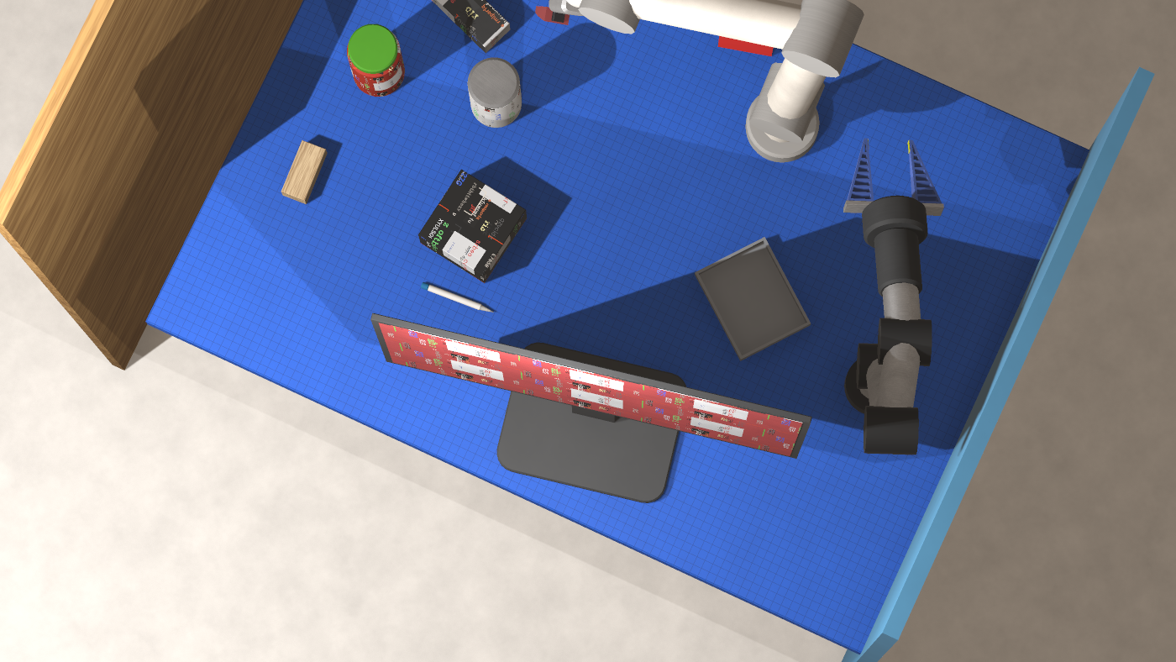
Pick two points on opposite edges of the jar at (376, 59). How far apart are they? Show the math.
True size ~ 6.5 cm
Edge pixels: (350, 66), (401, 53)
Size in pixels = sqrt((401 - 350)**2 + (66 - 53)**2) = 53 px
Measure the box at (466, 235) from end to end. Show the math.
True size ~ 10.6 cm
Edge pixels: (450, 261), (495, 191)
Size in pixels = sqrt((495 - 450)**2 + (261 - 191)**2) = 83 px
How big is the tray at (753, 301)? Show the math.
True size ~ 12.7 cm
Edge pixels: (729, 255), (775, 342)
Size in pixels = sqrt((775 - 729)**2 + (342 - 255)**2) = 98 px
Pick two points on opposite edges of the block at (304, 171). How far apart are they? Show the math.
True size ~ 7.4 cm
Edge pixels: (293, 198), (315, 145)
Size in pixels = sqrt((315 - 293)**2 + (198 - 145)**2) = 57 px
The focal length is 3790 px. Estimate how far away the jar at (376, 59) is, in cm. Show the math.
Distance from the camera = focal length * true size / size in pixels = 3790 * 6.5 / 53 = 464.8 cm
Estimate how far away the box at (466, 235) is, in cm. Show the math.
Distance from the camera = focal length * true size / size in pixels = 3790 * 10.6 / 83 = 484.0 cm
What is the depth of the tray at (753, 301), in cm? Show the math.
Distance from the camera = focal length * true size / size in pixels = 3790 * 12.7 / 98 = 491.2 cm
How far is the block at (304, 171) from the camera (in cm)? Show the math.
Distance from the camera = focal length * true size / size in pixels = 3790 * 7.4 / 57 = 492.0 cm
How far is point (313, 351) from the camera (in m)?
4.846
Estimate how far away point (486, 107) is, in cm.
477.4
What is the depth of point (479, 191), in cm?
481.7
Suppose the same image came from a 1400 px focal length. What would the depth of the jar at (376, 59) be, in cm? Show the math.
Distance from the camera = focal length * true size / size in pixels = 1400 * 6.5 / 53 = 171.7 cm
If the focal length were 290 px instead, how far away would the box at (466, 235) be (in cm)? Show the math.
Distance from the camera = focal length * true size / size in pixels = 290 * 10.6 / 83 = 37.0 cm
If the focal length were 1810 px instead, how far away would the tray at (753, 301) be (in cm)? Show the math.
Distance from the camera = focal length * true size / size in pixels = 1810 * 12.7 / 98 = 234.6 cm
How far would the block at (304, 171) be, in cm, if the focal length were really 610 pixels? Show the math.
Distance from the camera = focal length * true size / size in pixels = 610 * 7.4 / 57 = 79.2 cm
